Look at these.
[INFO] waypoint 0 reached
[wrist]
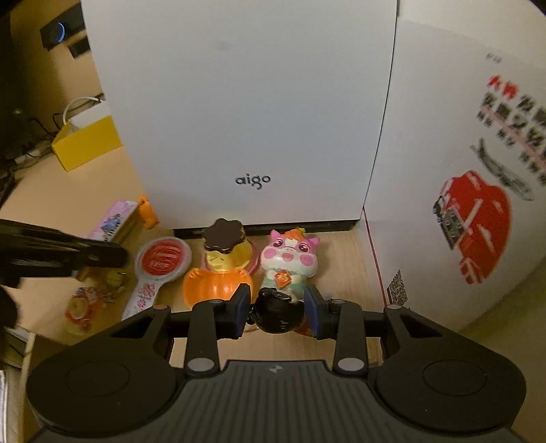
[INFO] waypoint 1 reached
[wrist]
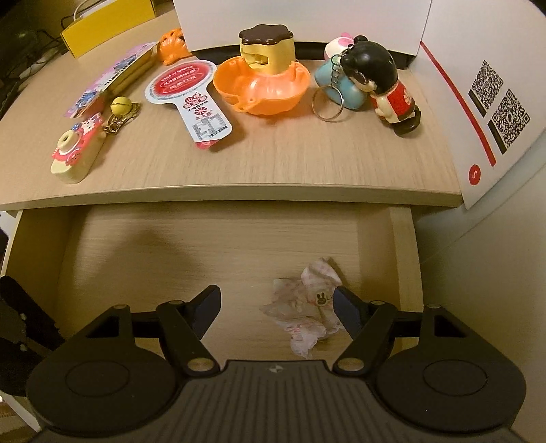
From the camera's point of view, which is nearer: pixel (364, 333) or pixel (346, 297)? pixel (364, 333)
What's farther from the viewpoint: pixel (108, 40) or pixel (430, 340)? pixel (108, 40)
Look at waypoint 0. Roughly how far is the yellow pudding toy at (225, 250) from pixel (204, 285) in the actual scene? ~1.4 inches
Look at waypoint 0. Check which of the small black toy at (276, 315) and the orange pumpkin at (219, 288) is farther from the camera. the orange pumpkin
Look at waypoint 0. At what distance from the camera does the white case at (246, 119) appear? ~6.8 inches
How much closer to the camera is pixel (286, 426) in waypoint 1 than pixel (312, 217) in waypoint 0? 8.0 inches
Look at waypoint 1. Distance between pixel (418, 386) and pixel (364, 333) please ~1.1 inches
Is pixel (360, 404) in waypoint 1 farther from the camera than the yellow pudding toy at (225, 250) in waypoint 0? no
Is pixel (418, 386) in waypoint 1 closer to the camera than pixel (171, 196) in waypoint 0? yes
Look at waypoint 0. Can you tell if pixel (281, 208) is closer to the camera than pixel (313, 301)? no
